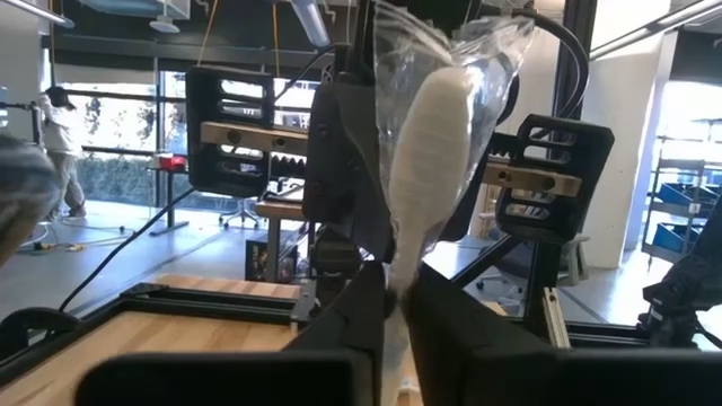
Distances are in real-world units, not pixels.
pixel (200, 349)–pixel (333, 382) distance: 0.59 meters
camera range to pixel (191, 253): 3.52 meters
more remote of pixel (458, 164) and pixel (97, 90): pixel (97, 90)
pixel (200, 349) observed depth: 0.54 meters
